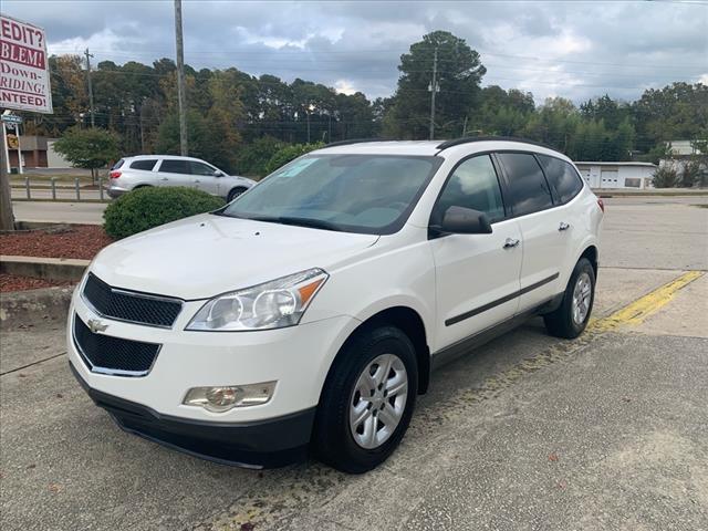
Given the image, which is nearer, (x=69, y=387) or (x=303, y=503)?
(x=303, y=503)

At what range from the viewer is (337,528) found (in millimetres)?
2654

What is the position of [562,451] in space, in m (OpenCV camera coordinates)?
(1.19, 1.06, 3.32)

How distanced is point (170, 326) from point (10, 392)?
7.82 ft

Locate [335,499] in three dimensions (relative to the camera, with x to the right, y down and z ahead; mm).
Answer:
(-90, 1158, 2881)

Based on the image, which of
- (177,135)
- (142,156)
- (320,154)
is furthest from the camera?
(177,135)

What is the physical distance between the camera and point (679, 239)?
12820mm

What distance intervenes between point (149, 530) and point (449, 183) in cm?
258

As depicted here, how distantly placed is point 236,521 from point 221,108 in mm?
79546

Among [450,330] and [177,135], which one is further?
[177,135]

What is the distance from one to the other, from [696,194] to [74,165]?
1703 inches

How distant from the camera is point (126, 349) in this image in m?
2.73

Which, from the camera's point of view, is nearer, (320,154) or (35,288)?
(320,154)

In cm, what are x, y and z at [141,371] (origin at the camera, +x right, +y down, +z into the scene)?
(-97, 48, 266)

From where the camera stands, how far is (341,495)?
292cm

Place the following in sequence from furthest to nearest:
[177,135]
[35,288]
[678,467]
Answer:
[177,135]
[35,288]
[678,467]

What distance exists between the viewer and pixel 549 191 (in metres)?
4.97

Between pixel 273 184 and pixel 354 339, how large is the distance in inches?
75.2

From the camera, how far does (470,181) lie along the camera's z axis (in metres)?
4.00

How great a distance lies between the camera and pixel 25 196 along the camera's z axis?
2612cm

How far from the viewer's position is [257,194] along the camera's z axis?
174 inches

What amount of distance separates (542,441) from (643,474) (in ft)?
1.81

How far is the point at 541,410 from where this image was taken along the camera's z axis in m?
3.87
